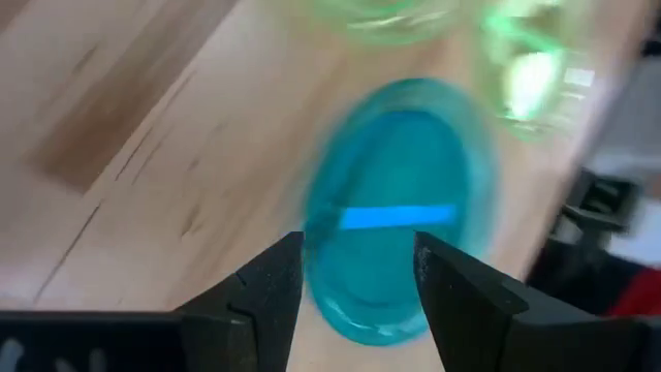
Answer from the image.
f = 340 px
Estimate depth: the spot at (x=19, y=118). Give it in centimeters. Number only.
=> 10.6
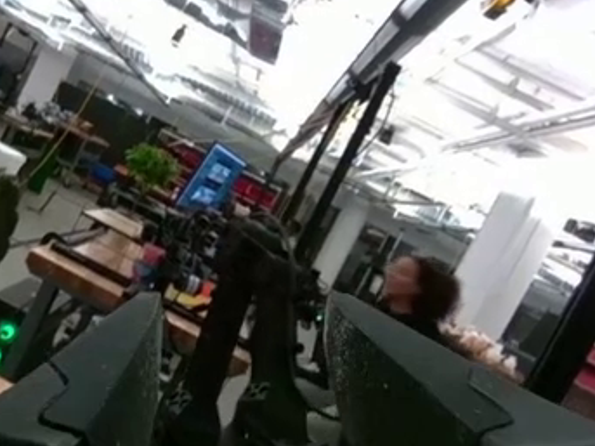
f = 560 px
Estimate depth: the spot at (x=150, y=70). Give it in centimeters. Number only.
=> 546.3
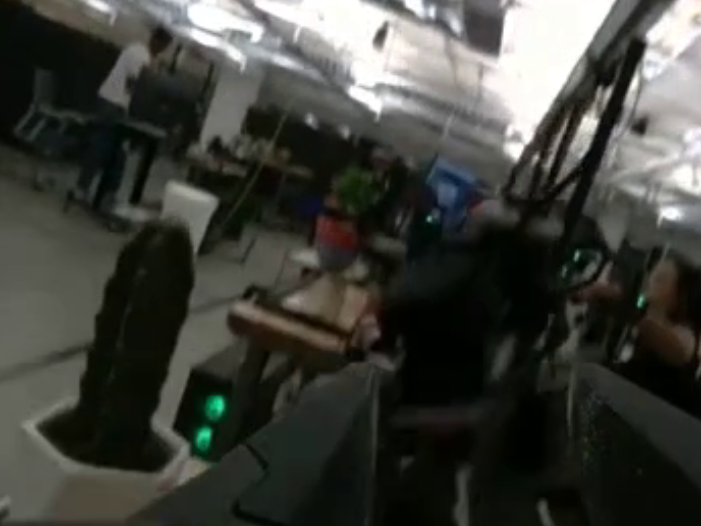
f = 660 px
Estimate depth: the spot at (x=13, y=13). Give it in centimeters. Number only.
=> 585.1
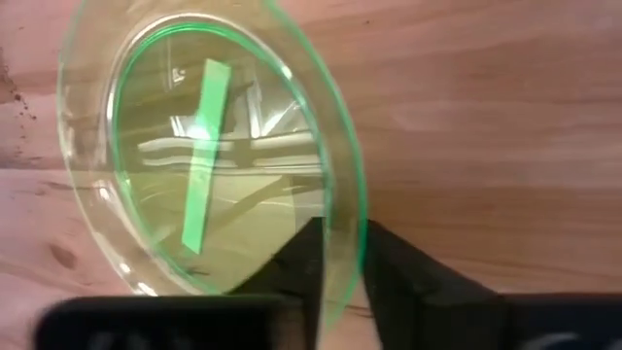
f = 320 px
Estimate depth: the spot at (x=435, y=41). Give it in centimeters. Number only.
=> 8.3
